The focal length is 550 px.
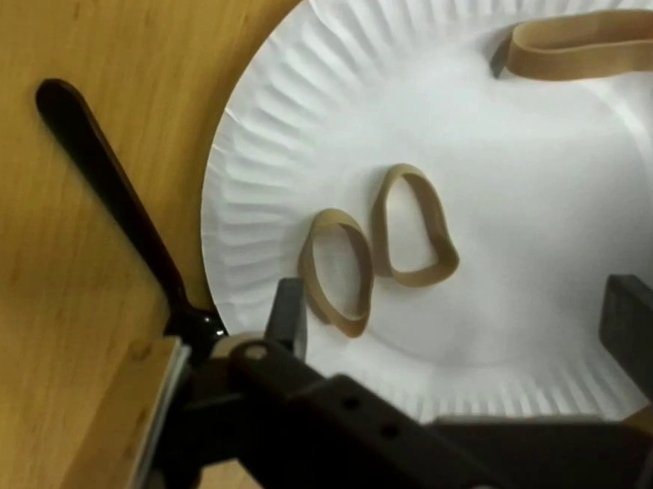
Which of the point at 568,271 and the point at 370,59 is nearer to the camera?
the point at 370,59

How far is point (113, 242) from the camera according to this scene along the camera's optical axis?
229mm

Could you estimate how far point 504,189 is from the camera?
0.22 metres

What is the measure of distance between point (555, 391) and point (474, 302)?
63 mm

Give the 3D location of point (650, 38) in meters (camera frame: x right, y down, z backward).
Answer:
(0.113, -0.072, -0.185)

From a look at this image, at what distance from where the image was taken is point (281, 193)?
0.21 metres

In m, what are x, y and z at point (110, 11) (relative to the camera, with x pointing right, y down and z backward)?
(-0.075, -0.081, -0.194)

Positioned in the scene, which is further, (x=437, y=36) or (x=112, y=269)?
(x=112, y=269)

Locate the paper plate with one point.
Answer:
(531, 149)

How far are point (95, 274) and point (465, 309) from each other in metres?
0.16

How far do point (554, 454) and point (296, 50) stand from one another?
152mm

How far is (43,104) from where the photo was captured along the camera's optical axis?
20.2 centimetres

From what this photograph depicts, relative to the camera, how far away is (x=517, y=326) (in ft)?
0.80

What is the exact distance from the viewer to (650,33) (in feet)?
0.60

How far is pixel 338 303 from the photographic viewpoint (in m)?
0.24

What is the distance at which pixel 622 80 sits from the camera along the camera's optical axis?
19.6 cm

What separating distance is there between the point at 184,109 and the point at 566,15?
14.1cm

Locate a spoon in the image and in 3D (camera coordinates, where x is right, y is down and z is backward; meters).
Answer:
[116, 194], at (-0.081, -0.020, -0.217)

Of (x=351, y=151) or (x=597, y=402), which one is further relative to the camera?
(x=597, y=402)
